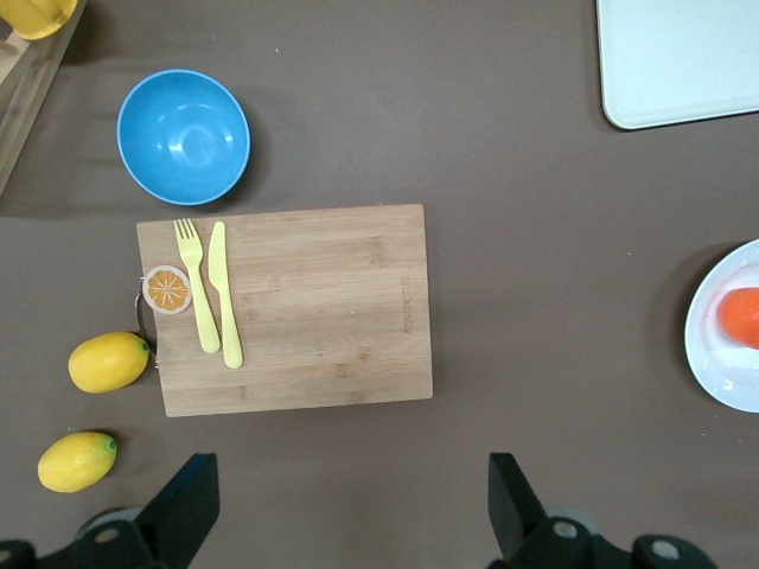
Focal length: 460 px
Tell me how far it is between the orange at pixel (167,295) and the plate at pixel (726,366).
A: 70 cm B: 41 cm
A
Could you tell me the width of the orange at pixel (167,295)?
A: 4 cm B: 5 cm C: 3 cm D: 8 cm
B
